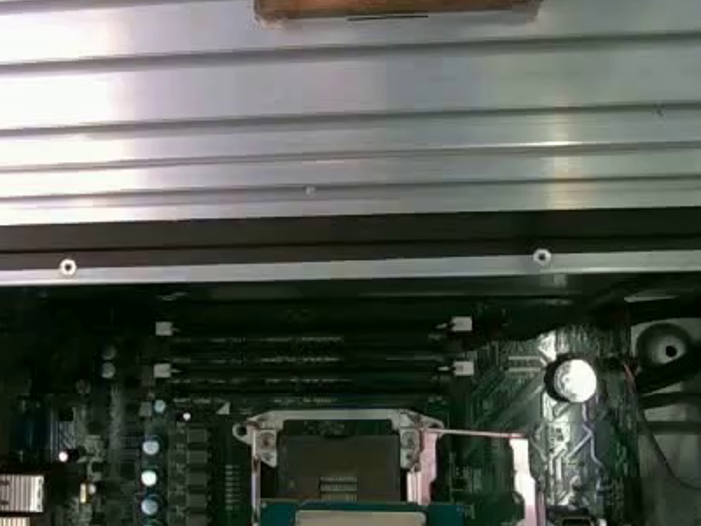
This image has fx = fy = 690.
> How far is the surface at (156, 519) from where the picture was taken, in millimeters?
It's about 326mm away.
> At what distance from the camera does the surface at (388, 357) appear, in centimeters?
34.2cm, roughly.
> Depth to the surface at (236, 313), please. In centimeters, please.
Maybe 34.6cm.
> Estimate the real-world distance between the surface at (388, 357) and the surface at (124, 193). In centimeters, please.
Best guess: 17.1cm.
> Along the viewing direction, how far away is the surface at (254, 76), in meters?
Around 0.388m.
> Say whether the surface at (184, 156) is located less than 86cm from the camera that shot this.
yes
